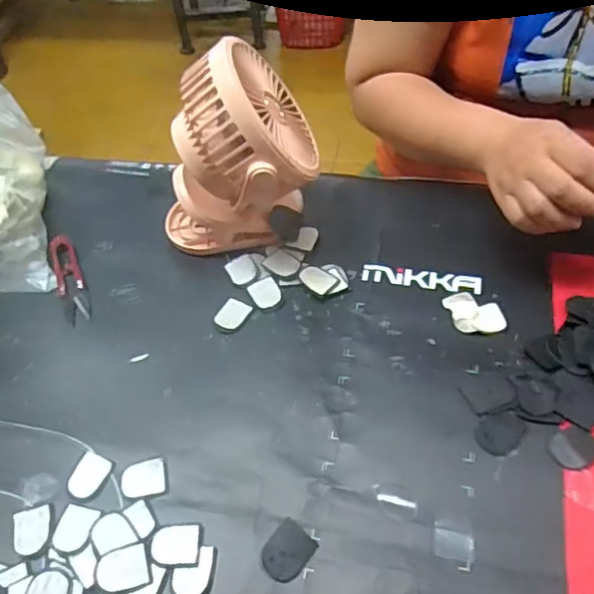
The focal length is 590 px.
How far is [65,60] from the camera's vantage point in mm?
1870

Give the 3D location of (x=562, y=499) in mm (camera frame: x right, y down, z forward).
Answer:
(173, 132, 381)

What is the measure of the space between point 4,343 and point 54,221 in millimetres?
135

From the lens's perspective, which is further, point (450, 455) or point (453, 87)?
point (453, 87)

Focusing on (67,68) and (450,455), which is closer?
(450,455)

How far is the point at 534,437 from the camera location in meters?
0.405

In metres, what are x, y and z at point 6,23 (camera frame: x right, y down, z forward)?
(-0.879, -0.828, 1.772)

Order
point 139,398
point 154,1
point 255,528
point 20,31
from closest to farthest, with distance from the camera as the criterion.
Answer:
1. point 255,528
2. point 139,398
3. point 20,31
4. point 154,1

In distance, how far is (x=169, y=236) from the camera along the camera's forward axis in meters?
0.538

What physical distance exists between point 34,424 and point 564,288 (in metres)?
0.430

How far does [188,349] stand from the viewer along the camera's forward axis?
0.471 m

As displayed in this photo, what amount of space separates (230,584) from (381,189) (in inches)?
14.00

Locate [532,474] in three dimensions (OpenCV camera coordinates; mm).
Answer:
(158, 119, 392)

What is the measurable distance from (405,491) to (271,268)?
21.6 cm

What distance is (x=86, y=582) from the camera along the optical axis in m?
0.366

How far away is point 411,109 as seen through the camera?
0.563m

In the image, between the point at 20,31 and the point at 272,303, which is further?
the point at 20,31

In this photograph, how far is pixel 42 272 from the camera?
51.8cm

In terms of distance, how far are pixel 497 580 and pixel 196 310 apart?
0.294 m

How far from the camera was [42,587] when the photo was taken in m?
0.361

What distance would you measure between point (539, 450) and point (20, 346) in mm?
406

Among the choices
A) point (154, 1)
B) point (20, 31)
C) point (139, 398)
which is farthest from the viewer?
point (154, 1)

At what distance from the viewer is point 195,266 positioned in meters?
0.520
